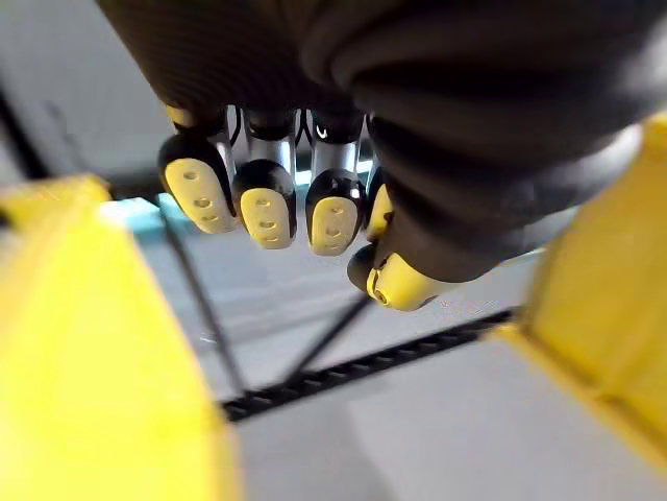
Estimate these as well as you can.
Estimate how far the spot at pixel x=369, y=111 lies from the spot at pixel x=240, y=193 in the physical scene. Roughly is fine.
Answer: 7 cm.
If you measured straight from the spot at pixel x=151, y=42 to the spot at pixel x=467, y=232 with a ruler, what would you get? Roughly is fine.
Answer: 8 cm.
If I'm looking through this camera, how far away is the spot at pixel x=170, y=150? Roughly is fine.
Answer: 10 cm.
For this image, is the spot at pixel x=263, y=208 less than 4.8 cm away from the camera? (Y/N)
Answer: N.
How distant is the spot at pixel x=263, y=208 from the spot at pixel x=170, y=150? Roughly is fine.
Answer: 3 cm.
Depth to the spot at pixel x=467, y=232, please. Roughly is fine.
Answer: 7 cm.
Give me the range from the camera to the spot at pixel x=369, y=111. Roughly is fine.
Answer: 6 cm.
